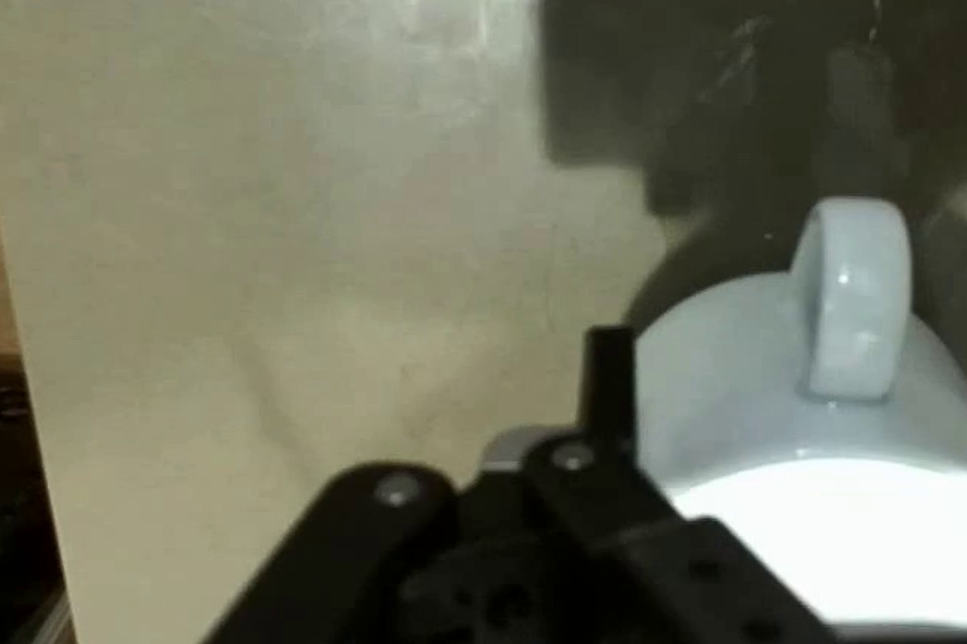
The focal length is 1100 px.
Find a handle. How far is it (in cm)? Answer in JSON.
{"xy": [852, 252], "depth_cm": 15.7}
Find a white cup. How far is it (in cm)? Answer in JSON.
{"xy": [818, 436], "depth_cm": 15.6}
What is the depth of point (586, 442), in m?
0.125
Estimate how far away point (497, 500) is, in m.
0.122
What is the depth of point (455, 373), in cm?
23.8
